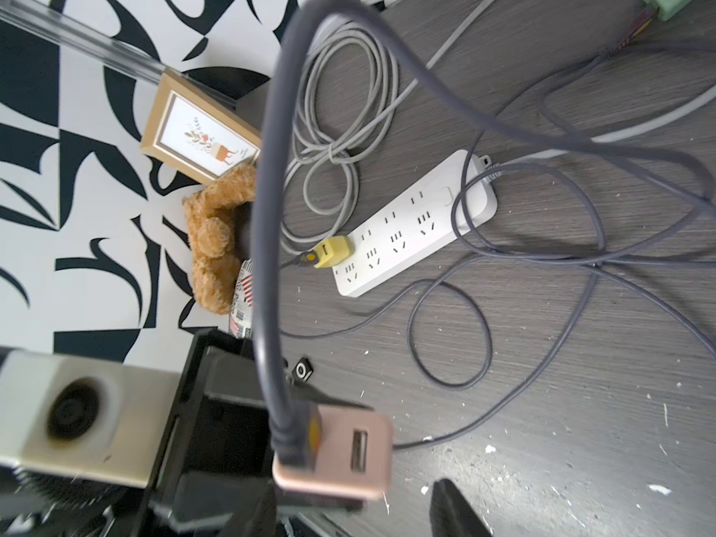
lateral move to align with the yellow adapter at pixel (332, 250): left 36mm
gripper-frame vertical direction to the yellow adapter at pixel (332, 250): down
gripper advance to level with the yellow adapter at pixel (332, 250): 340mm
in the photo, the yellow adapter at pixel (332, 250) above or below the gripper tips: above
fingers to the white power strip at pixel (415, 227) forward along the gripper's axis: 329mm
